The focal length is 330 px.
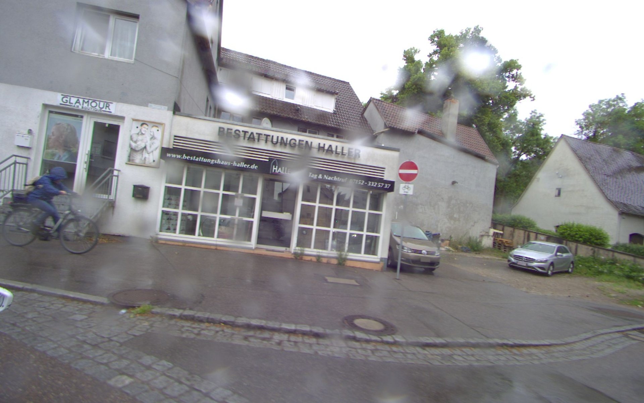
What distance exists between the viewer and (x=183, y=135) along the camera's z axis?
9.82 m

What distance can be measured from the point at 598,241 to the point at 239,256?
19848 millimetres

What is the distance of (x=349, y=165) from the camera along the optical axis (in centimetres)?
1065

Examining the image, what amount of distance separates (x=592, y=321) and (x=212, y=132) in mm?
11335

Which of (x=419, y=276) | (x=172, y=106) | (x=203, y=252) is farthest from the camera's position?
(x=419, y=276)

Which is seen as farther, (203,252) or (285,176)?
(285,176)

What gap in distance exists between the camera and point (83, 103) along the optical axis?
924cm

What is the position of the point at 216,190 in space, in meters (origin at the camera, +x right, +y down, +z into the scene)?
(-3.30, -0.59, 10.23)

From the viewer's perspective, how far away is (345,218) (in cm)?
1092

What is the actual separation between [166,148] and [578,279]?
1834 centimetres

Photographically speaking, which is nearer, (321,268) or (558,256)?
(321,268)

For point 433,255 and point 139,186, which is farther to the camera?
point 433,255

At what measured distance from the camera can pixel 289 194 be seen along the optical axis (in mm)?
15055

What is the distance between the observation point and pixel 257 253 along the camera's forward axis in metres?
9.68

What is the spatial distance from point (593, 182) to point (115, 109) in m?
30.8

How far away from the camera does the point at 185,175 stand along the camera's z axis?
30.9 feet

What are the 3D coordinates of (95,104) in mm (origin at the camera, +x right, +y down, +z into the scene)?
(-6464, -2894, 9377)

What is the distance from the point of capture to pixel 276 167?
30.9 ft

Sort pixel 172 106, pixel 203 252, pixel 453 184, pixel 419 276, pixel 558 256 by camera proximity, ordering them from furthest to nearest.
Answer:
pixel 453 184
pixel 558 256
pixel 419 276
pixel 172 106
pixel 203 252

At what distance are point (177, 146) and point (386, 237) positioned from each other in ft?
23.1

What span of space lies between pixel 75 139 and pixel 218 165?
4178 mm

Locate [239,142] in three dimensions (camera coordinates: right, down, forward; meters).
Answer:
(-2.54, -2.00, 10.07)

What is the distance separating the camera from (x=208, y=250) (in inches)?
364
